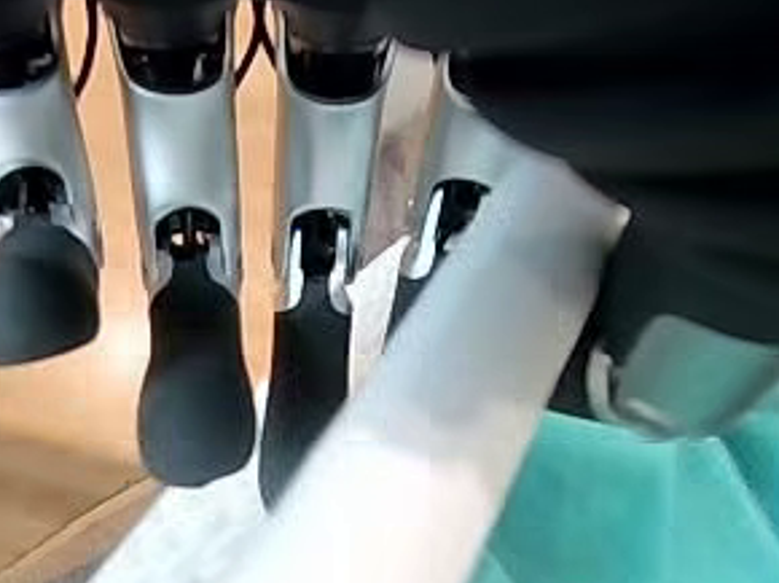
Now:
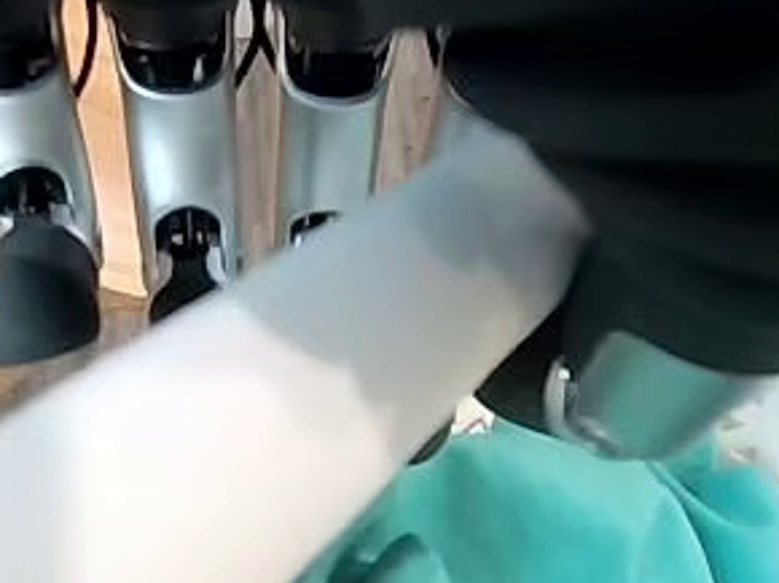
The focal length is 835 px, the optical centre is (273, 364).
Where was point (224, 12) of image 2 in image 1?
on the gripper
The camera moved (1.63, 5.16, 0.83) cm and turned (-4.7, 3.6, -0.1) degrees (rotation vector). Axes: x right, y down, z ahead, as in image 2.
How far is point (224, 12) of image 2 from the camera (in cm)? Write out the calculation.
In image 1: it moves with the camera, so can't triangulate
Estimated depth: about 9.2 cm
